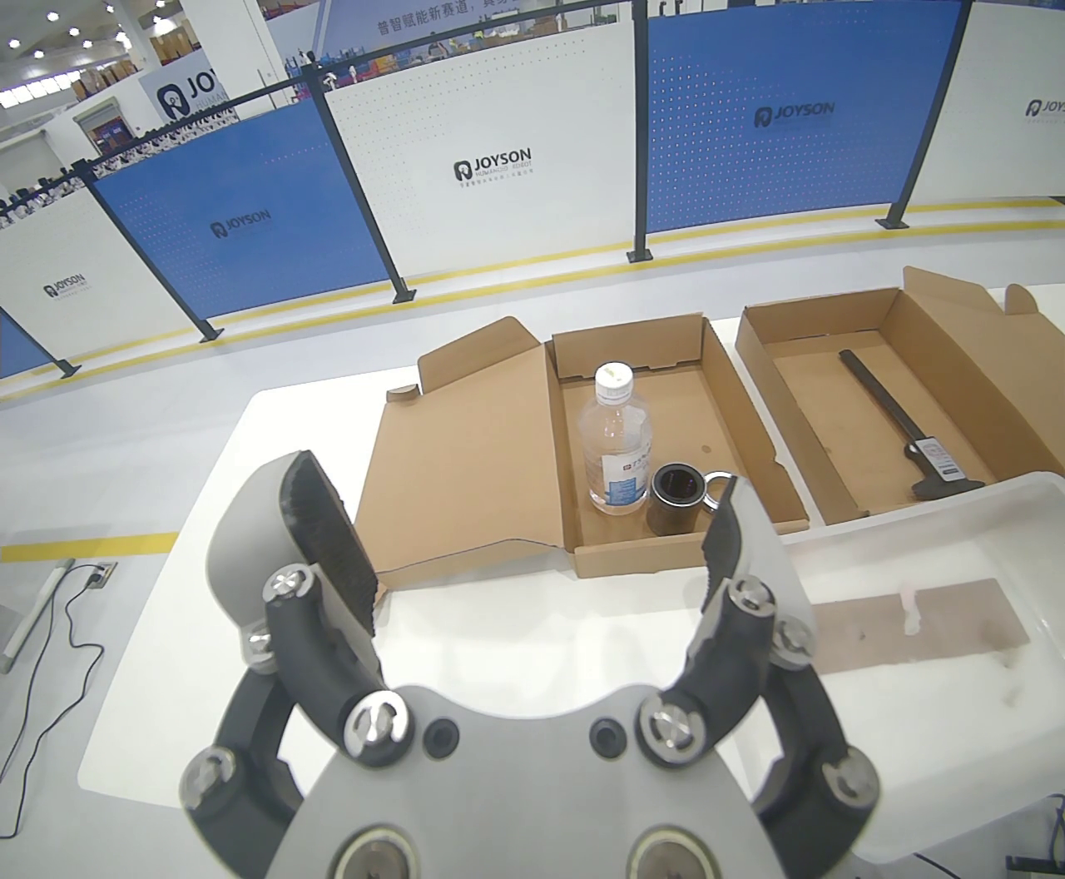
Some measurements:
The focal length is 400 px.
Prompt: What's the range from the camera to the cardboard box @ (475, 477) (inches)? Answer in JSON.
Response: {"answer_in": 18.1}

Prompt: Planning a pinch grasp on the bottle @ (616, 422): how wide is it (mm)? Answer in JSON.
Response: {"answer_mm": 62}

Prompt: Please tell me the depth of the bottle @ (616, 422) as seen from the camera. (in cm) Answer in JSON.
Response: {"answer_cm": 33.9}

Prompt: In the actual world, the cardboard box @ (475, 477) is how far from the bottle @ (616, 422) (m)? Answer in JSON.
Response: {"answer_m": 0.189}

